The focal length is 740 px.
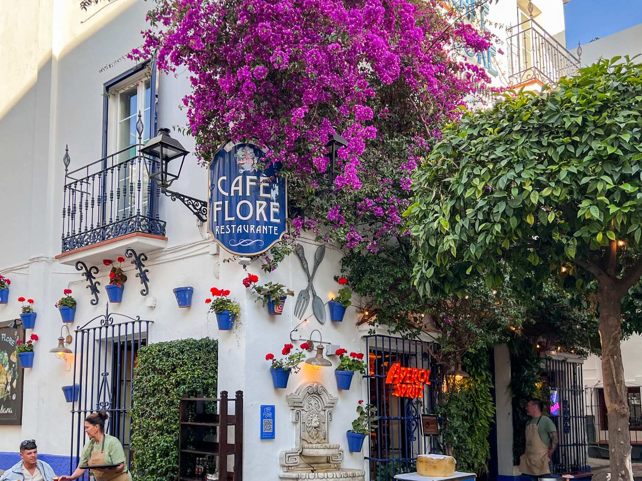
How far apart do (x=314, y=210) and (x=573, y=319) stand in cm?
526

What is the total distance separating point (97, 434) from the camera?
25.2 ft

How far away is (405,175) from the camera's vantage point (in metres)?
8.94

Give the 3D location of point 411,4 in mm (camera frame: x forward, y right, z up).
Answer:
(9203, 1107, 2897)

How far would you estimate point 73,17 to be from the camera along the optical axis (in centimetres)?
1109

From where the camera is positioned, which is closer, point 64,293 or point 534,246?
point 534,246

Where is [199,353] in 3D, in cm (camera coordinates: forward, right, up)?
(807, -133, -124)

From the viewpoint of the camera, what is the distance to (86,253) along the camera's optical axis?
9260 millimetres

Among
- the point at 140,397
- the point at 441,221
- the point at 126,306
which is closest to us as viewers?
the point at 441,221

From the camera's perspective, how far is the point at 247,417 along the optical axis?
306 inches

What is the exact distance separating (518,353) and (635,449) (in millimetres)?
7835

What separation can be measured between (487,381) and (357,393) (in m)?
2.79

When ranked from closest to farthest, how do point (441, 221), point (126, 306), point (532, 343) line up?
point (441, 221), point (126, 306), point (532, 343)

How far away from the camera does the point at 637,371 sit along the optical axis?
1797cm

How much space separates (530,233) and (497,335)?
3626 mm

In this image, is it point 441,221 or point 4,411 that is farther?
point 4,411

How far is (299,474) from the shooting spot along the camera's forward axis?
7.90 m

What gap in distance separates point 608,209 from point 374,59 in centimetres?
351

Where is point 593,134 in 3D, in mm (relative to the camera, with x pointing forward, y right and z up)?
(6111, 2188, 855)

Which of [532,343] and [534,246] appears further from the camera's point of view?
[532,343]

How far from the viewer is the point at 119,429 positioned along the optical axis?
941cm

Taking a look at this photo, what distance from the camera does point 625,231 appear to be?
19.9 ft

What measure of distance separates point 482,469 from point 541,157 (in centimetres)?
560
